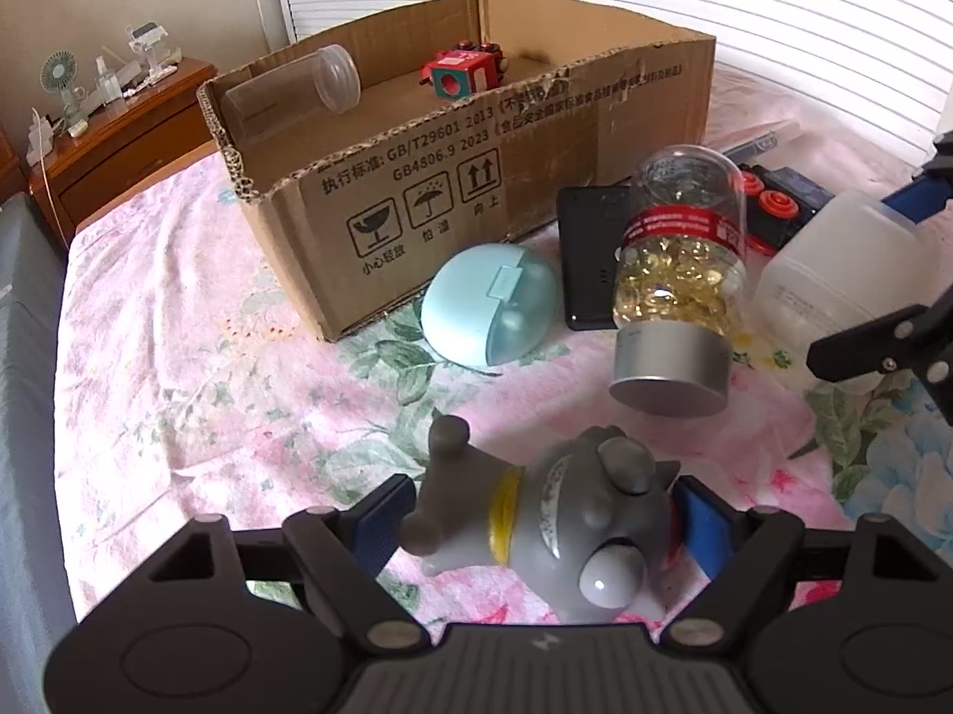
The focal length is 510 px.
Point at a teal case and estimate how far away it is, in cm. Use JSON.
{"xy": [490, 306], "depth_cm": 18.4}
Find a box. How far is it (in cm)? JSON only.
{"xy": [483, 189], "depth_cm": 20.3}
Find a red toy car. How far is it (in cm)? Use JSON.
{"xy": [466, 76], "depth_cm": 29.8}
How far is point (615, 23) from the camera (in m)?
0.280
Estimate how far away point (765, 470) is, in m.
0.163
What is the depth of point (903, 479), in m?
0.154
